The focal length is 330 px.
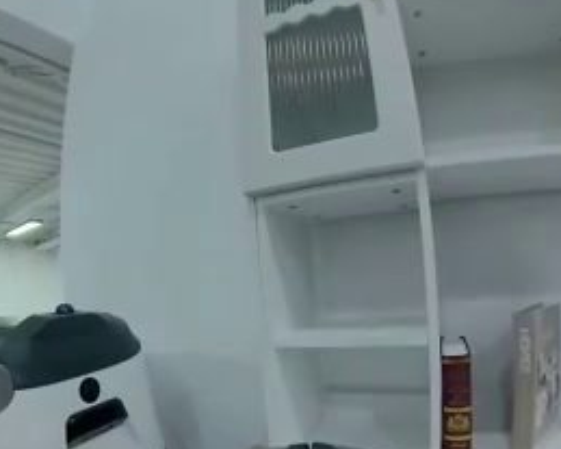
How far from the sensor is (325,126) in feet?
1.725

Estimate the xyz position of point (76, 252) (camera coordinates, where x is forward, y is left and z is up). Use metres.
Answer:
(1.279, 0.859, -0.094)

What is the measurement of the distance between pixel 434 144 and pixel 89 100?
4.675ft

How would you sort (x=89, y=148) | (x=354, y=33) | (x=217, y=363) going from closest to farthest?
(x=354, y=33) < (x=217, y=363) < (x=89, y=148)

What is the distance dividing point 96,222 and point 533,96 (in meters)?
1.443

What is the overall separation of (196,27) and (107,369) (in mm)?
1111

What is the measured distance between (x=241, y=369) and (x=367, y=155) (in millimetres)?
670

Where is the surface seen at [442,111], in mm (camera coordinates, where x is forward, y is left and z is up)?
(681, -356, 263)

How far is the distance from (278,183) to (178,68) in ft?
2.667

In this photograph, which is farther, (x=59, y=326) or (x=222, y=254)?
(x=222, y=254)

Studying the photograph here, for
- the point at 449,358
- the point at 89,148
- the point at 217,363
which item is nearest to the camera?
the point at 449,358

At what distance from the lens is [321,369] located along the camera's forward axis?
720mm

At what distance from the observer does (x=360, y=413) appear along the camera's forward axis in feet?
2.169

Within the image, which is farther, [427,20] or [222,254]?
[222,254]

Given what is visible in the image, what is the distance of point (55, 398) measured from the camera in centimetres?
52.3

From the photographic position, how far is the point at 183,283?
98.1 cm

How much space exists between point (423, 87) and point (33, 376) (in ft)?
3.320

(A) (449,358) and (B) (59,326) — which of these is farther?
(B) (59,326)

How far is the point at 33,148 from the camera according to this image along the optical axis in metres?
2.979

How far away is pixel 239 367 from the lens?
33.69 inches

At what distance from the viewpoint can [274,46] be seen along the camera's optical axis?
0.596 metres

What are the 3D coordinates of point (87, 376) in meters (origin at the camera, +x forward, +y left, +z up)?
(0.605, 0.422, -0.309)

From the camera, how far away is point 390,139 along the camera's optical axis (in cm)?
47.4
